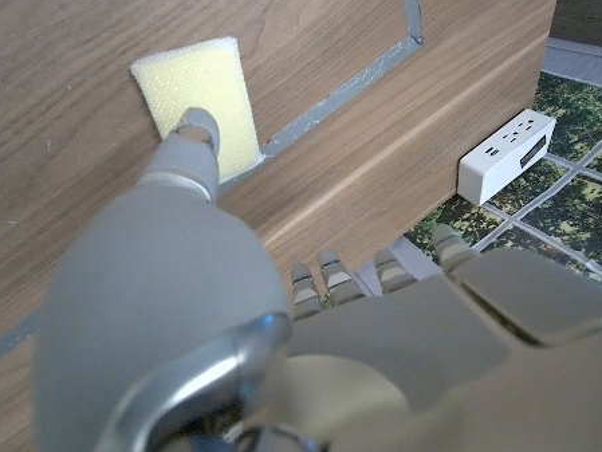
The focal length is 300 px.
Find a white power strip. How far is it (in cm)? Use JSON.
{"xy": [506, 153], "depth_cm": 43.5}
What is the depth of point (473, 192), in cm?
47.0
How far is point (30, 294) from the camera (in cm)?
26.4
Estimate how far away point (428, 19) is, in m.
0.30
